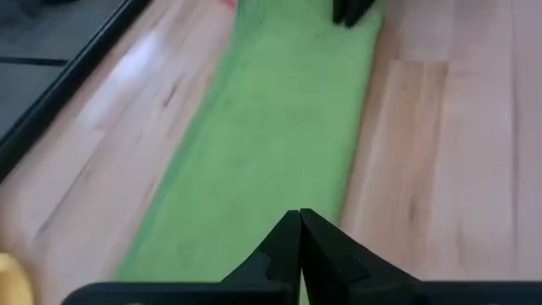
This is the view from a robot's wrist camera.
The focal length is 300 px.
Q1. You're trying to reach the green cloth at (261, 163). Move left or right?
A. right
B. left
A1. B

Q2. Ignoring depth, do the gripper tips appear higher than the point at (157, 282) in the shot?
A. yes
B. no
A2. A

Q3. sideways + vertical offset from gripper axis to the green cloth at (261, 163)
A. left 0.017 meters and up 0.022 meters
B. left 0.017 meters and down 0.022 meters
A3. B

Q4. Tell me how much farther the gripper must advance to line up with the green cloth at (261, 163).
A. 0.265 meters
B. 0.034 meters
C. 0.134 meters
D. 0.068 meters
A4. C

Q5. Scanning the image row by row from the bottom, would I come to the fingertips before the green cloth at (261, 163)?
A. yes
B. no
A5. A

